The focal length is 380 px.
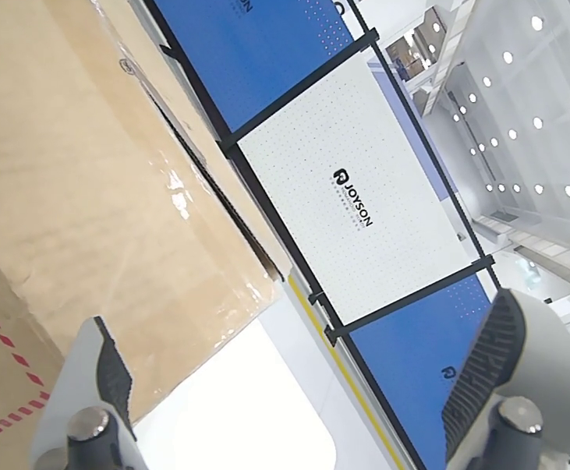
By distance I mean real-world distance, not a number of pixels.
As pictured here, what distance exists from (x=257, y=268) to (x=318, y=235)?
7.679 ft

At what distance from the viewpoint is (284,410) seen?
1.628ft

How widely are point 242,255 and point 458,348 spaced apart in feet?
8.285

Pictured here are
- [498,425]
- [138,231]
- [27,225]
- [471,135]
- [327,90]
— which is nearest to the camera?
[498,425]

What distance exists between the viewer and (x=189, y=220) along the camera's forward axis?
20.0cm

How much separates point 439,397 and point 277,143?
2.033 meters

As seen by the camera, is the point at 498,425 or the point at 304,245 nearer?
the point at 498,425

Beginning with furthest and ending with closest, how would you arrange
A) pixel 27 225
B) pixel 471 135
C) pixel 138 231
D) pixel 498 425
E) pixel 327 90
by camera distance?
pixel 471 135 → pixel 327 90 → pixel 138 231 → pixel 27 225 → pixel 498 425

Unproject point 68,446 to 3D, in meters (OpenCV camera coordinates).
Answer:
(-0.045, 0.044, 0.076)

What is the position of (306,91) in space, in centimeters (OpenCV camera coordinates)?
(12.0, -87.8, 242.2)

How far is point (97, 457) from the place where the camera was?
71mm

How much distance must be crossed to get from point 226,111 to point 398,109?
1124 millimetres

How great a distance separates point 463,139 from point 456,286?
5424 millimetres

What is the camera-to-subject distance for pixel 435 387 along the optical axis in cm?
242.1

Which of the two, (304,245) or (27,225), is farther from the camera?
(304,245)

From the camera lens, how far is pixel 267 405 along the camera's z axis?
475mm

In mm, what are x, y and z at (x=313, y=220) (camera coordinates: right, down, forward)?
(178, -78, 2544)

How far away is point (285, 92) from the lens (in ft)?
8.106

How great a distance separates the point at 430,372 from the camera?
242.4cm

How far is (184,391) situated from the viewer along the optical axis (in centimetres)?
38.1

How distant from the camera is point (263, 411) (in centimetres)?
46.1

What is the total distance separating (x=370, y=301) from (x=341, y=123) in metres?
1.173

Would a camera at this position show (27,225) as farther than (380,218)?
No
